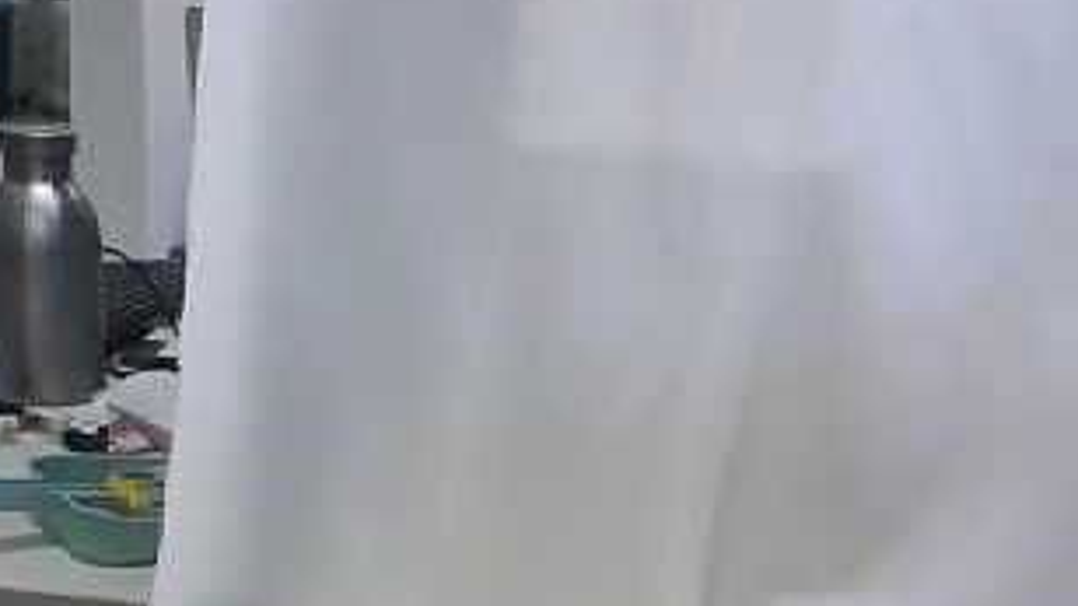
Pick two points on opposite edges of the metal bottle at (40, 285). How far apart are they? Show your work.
Real span ≈ 15.3 cm
Edge pixels: (34, 123), (46, 403)
Apparent span = √((46 − 34)² + (403 − 123)²) = 280 px
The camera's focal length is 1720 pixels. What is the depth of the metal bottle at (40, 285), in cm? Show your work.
Distance = focal length × real span ÷ apparent span = 1720 × 15.3 ÷ 280 = 94.0 cm
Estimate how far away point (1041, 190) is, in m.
0.640
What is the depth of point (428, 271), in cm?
66.5
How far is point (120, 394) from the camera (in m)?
0.983
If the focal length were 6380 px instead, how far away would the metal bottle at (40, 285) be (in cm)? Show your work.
Distance = focal length × real span ÷ apparent span = 6380 × 15.3 ÷ 280 = 348.6 cm
